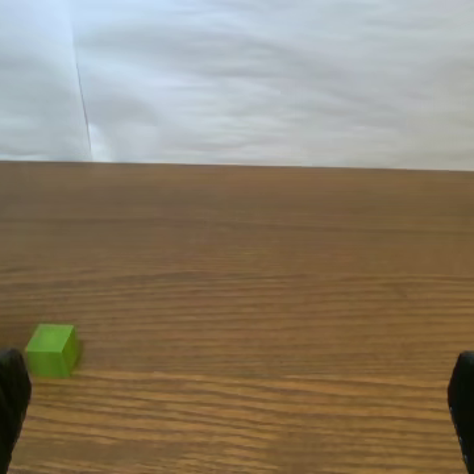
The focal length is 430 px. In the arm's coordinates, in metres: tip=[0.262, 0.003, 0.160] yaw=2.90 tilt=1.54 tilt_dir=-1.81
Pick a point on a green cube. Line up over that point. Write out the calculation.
Green cube: at (52, 352)
Going straight down, the gripper lands: below the image
Gap right in the image ≈ -0.132 m
Gap up in the image ≈ 0.148 m
Image right, in the arm's axes = (cos(yaw), sin(yaw)) = (cos(2.90), sin(2.90)) = (-0.971, 0.239)
Image up, in the arm's axes = (-sin(yaw), cos(yaw)) = (-0.239, -0.971)
Move = gap right * image right + gap up * image up = -0.132 * (-0.971, 0.239) + 0.148 * (-0.239, -0.971) = (0.093, -0.175) m
Target = tip + move = (0.262, 0.003) + (0.093, -0.175) = (0.355, -0.172) m
Distance to move = sqrt(0.093^2 + (-0.175)^2) = 0.198 m
Lined up to begin with (within 0.02 m)? 0.198 >= 0.02, so no
